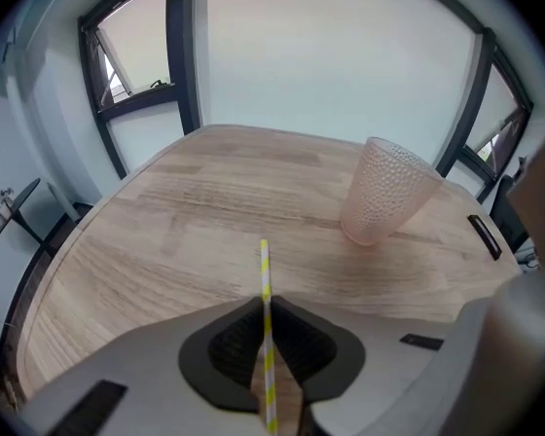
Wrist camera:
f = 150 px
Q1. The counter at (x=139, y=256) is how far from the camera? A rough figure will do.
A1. Maybe 4 inches.

